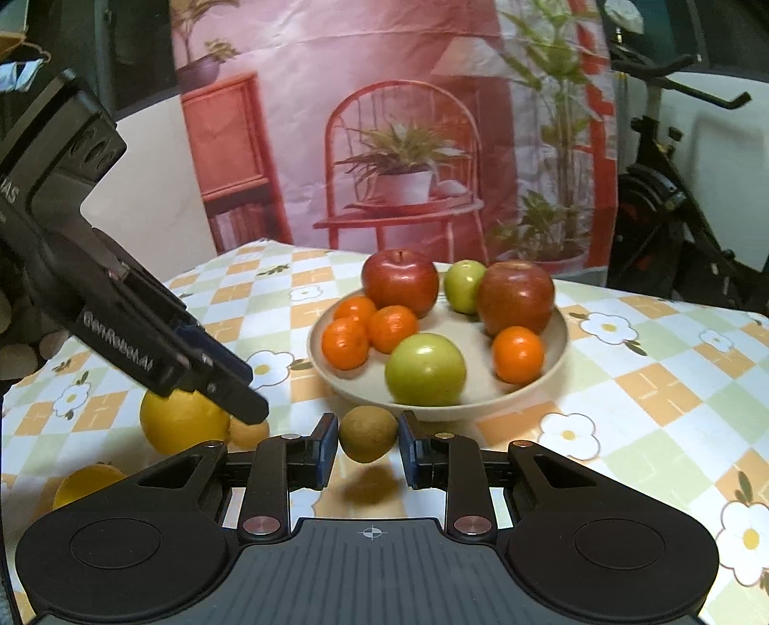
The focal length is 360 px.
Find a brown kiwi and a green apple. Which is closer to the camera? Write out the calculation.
Brown kiwi: pixel (366, 428), depth ≈ 13.7 cm
Green apple: pixel (426, 372), depth ≈ 19.1 cm
Depths: 13.7 < 19.1
Closer: brown kiwi
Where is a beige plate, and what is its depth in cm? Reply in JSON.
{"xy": [479, 404], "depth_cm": 17.8}
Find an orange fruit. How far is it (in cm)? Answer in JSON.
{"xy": [516, 348], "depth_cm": 20.9}
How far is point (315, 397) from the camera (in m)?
0.249
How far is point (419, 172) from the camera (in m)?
0.847
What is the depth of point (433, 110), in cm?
76.5
